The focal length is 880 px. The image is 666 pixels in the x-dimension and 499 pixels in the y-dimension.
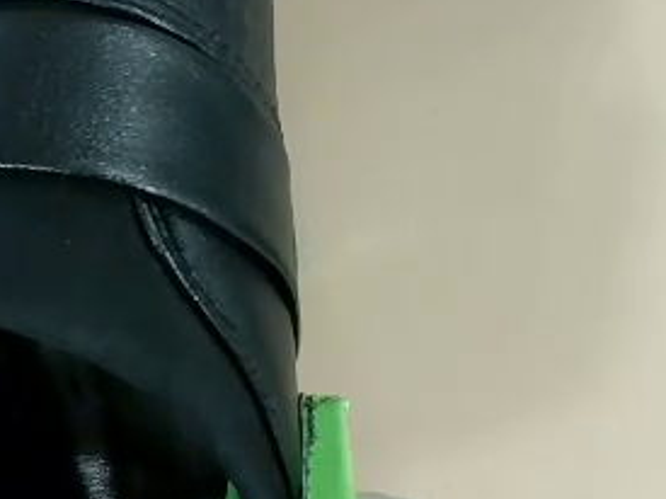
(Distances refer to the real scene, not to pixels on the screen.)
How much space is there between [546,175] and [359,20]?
0.114 m

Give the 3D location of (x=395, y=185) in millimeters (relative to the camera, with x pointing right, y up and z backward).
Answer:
(28, 28, -391)

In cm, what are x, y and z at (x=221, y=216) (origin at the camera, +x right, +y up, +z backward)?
(-1.3, 0.4, -9.8)

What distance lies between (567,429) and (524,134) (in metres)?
0.165

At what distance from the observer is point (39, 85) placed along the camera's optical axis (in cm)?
9.1

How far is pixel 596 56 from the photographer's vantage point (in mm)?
384

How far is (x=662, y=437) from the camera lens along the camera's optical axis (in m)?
0.467

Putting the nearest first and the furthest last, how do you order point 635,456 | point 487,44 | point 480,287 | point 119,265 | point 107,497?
point 119,265, point 107,497, point 487,44, point 480,287, point 635,456

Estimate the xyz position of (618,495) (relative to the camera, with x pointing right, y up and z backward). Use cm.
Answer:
(16.7, -14.3, -47.8)

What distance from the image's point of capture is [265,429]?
10.2cm

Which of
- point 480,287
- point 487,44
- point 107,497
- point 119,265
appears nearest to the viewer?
point 119,265

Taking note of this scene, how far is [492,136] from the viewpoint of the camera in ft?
1.278

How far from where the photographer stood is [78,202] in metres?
0.089

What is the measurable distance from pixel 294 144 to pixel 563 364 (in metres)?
0.181

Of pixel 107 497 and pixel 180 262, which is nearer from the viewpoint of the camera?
pixel 180 262

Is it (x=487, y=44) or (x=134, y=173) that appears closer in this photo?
(x=134, y=173)

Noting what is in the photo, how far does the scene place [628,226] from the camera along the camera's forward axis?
0.417 metres

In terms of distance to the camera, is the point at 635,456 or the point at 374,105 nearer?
the point at 374,105

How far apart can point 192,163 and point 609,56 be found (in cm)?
33.1

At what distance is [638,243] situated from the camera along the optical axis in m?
0.421

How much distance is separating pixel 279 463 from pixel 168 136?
1.63 inches

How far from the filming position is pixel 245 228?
101 mm

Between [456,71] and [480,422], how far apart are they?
0.592ft
